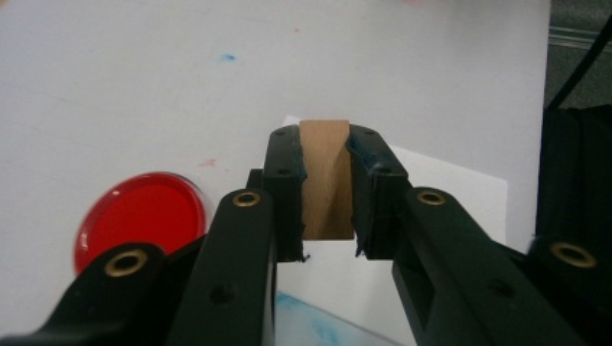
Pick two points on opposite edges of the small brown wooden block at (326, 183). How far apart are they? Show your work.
Physical span: about 4.0 cm
Edges: (324, 119), (328, 239)
Span in pixels = sqrt((328 - 324)^2 + (239 - 119)^2) = 120 px
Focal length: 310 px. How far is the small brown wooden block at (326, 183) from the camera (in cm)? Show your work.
Distance = focal length * physical span / span in pixels = 310 * 4.0 / 120 = 10.3 cm
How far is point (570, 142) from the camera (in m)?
0.270
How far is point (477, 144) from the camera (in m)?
0.193
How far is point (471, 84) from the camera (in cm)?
21.3
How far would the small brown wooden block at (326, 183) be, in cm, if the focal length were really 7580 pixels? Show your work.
Distance = focal length * physical span / span in pixels = 7580 * 4.0 / 120 = 252.7 cm
